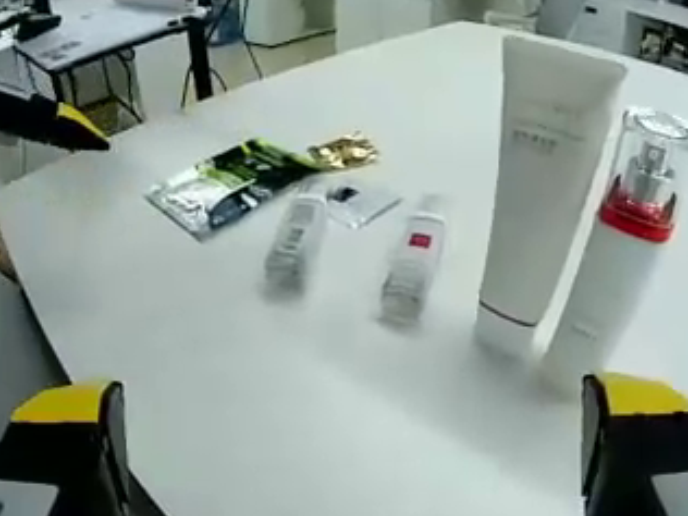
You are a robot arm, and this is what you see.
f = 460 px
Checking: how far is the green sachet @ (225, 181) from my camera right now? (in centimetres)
Approximately 45.3 cm
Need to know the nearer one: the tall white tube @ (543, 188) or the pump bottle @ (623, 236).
The pump bottle
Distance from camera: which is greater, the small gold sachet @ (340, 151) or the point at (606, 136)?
The small gold sachet @ (340, 151)
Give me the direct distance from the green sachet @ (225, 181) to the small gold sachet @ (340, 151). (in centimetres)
Approximately 13.5 cm
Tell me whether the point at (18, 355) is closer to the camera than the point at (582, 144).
No
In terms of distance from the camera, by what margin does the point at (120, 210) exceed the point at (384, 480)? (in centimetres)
Approximately 20.5 cm
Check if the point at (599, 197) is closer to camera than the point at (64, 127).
No
